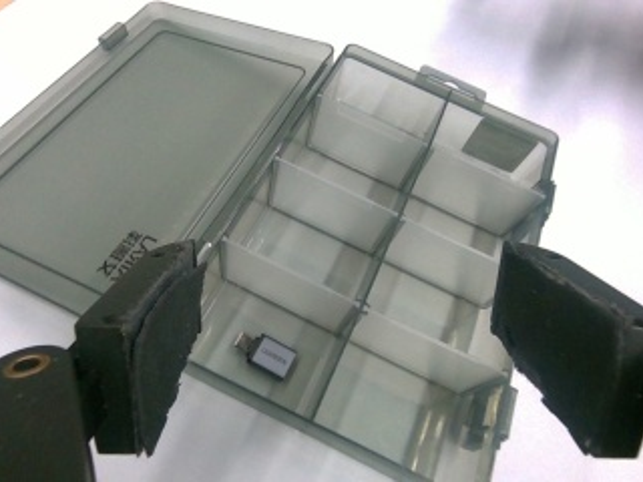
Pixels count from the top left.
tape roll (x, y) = no tape roll in this image
camera-to-metal plug distance = 18.8cm
